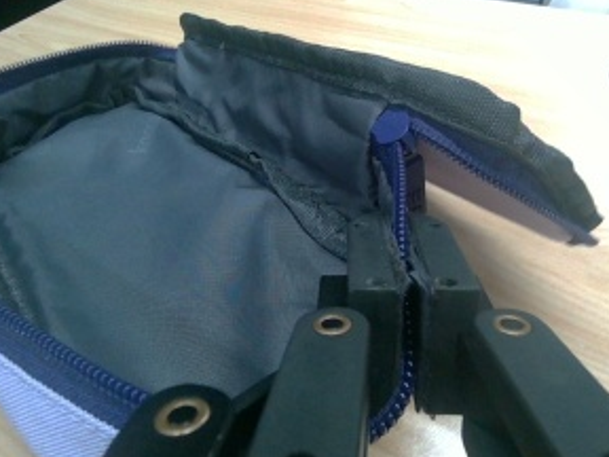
Does the camera see the zipper slider seen at (394,130) at a greater distance than point (536,375)? Yes or no? -> yes
Find the real distance, not the image one, between the zipper slider seen at (394,130) and point (102,299). Answer in centimetres. Just the number. -> 13.0
Quick one: depth of point (400,202) in centimetres? Just the number. -> 12.4
Out of point (214,62) and point (256,396), which is closer in? -> point (256,396)
Check whether the distance from the camera to point (102,299) is below 10cm. Yes or no? -> no
Which is farther out, point (540,94) or point (301,161)? -> point (540,94)
If I drew a straight line from point (540,94) to point (536,375), how long would it be in centimetres? Just the number. -> 28.1
What's the straight distance from point (214,62) over to point (256,396) in centimetres? Just the number. -> 18.5
